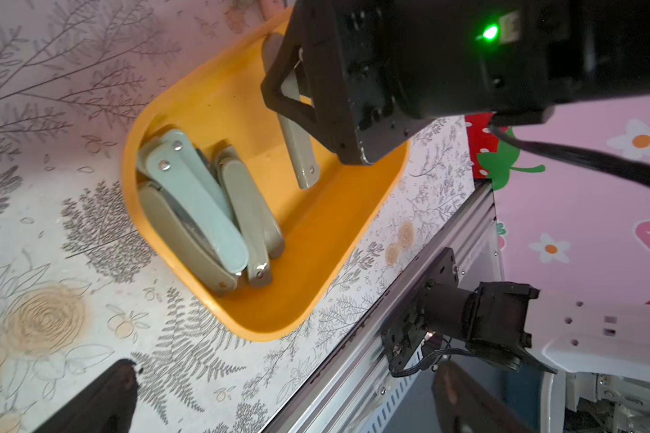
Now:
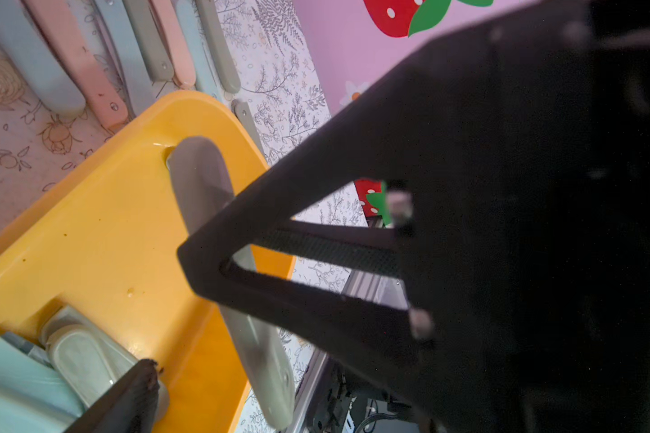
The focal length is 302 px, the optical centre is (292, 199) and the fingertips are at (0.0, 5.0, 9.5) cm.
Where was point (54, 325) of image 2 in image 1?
[223, 154]
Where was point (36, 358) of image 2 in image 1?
[213, 170]
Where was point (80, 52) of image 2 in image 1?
out of view
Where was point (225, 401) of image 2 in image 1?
[323, 264]
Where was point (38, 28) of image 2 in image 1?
out of view
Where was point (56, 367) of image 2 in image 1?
[224, 184]
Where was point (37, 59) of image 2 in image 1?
out of view
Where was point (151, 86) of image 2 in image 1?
out of view
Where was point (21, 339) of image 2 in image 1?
[204, 158]
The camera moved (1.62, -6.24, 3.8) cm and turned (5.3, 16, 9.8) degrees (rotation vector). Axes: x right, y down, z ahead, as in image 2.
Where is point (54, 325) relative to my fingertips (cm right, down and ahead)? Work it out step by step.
In image 1: (223, 154)
Lens distortion: small, but non-square pixels can throw off triangulation
Depth by eye ≈ 16.9 cm
Right of the camera ≈ -13.3 cm
Down from the camera ≈ 6.6 cm
Offset = (right, down, depth) - fingertips = (-13.3, 6.6, 16.9) - (0.0, 5.0, 9.5) = (-13.3, 1.6, 7.4) cm
Is that point where the fingertips would close? no
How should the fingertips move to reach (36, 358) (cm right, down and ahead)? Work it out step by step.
In image 1: (213, 170)
Lens distortion: small, but non-square pixels can throw off triangulation
Depth by eye ≈ 15.4 cm
Right of the camera ≈ -13.1 cm
Down from the camera ≈ 7.6 cm
Offset = (right, down, depth) - fingertips = (-13.1, 7.6, 15.4) - (0.0, 5.0, 9.5) = (-13.1, 2.6, 5.9) cm
Is that point where the fingertips would close? no
